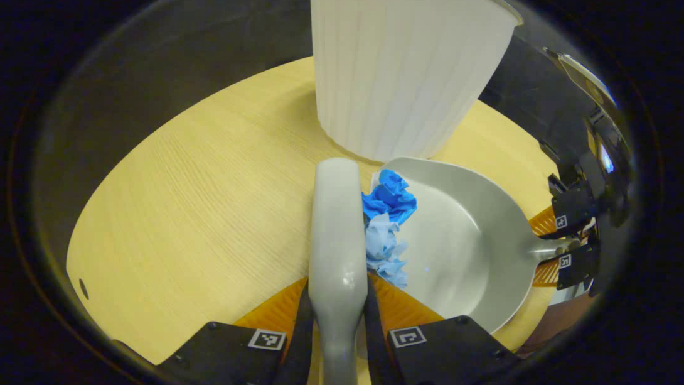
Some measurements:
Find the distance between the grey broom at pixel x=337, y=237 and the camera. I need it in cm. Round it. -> 13 centimeters.
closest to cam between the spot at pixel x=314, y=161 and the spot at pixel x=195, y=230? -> The spot at pixel x=195, y=230.
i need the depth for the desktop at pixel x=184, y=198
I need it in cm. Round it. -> 21 centimeters.
